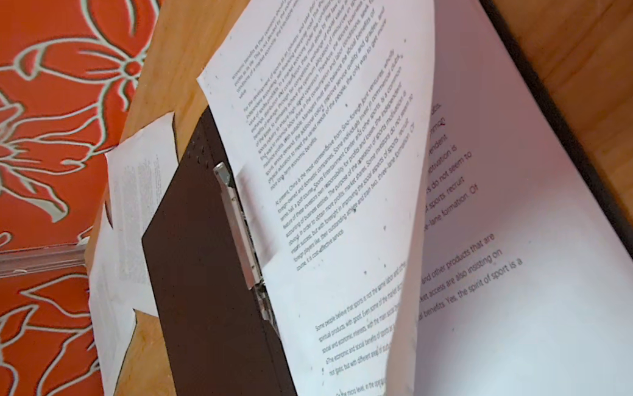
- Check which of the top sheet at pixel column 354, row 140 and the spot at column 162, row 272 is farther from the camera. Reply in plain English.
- Measured from the camera, the farther of the top sheet at pixel column 354, row 140 and the spot at column 162, row 272 is the spot at column 162, row 272.
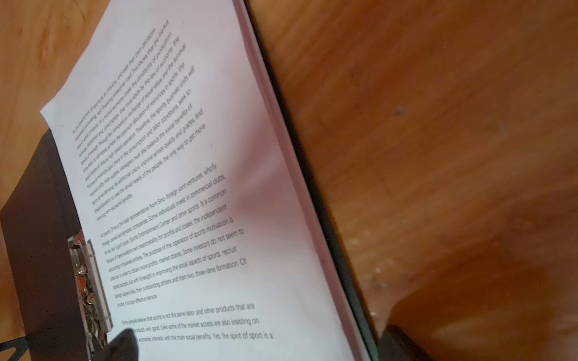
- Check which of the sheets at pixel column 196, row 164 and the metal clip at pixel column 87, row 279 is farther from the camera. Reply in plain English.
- Measured from the camera, the farther of the sheets at pixel column 196, row 164 and the metal clip at pixel column 87, row 279 is the metal clip.
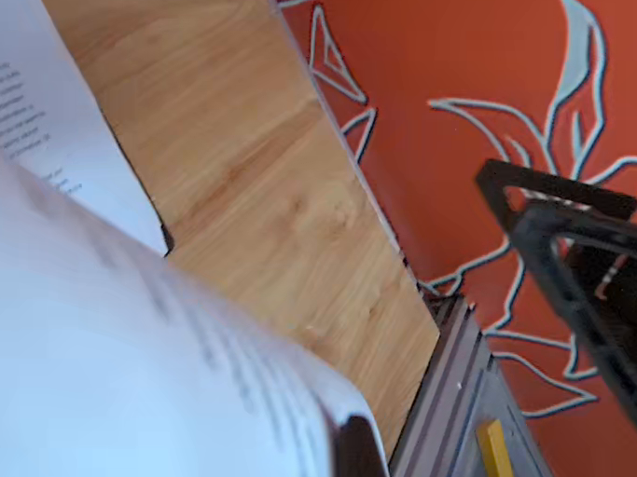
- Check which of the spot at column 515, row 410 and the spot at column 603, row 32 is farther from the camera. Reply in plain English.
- Measured from the camera, the farther of the spot at column 515, row 410 and the spot at column 603, row 32 is the spot at column 515, row 410.
